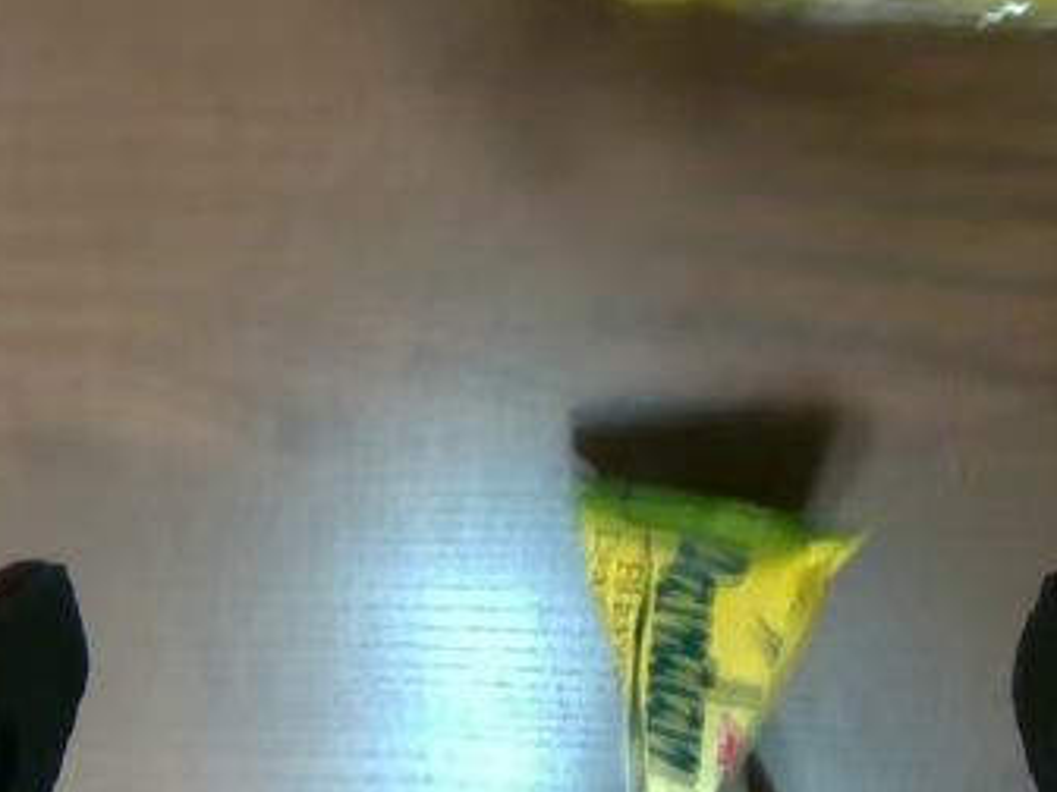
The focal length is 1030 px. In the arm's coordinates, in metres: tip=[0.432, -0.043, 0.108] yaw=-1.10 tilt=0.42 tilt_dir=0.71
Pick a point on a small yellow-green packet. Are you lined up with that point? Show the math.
Small yellow-green packet: at (712, 570)
Going straight down, the gripper lands at: (595, 399)
Gap right in the image ≈ 0.022 m
Gap up in the image ≈ -0.026 m
Image right, in the arm's axes = (cos(yaw), sin(yaw)) = (cos(-1.10), sin(-1.10)) = (0.454, -0.891)
Image up, in the arm's axes = (-sin(yaw), cos(yaw)) = (0.891, 0.454)
Move = gap right × image right + gap up × image up = 0.022 × (0.454, -0.891) + (-0.026) × (0.891, 0.454) = (-0.013, -0.031) m
Target = tip + move = (0.432, -0.043) + (-0.013, -0.031) = (0.419, -0.074) m
Distance to move = √((-0.013)² + (-0.031)²) = 0.034 m
Lined up (within 0.02 m)? 0.034 ≥ 0.02, so no
